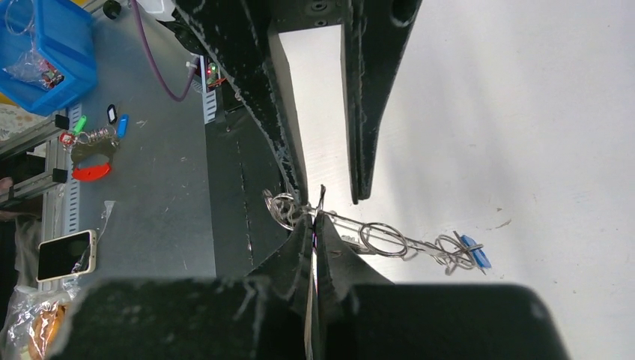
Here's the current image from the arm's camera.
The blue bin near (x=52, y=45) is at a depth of 0.625 m.
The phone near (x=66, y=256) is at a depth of 0.626 m.
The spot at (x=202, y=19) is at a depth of 0.088 m.
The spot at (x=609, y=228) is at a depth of 0.311 m.
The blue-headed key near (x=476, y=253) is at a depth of 0.353 m.
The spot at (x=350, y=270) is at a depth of 0.083 m.
